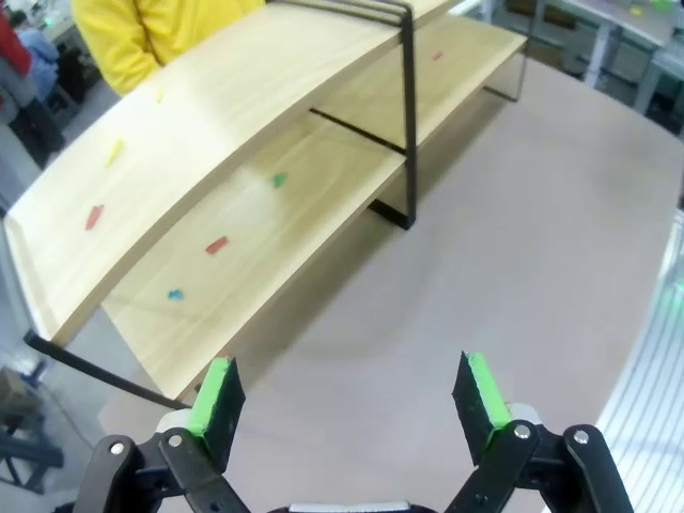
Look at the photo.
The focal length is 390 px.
| distance between point [73, 133] and point [664, 358] (inches) | 143.4 |
| nearer to lens (point [73, 133] / point [664, 358]) | point [664, 358] |
| point [61, 286] z-depth (inches) | 9.0 |
| distance from camera to point [224, 91] (inches) | 12.0 |
| farther one between point [500, 311] and point [298, 217] | point [500, 311] |
| point [648, 425] distance to camera (inches) | 19.9 |
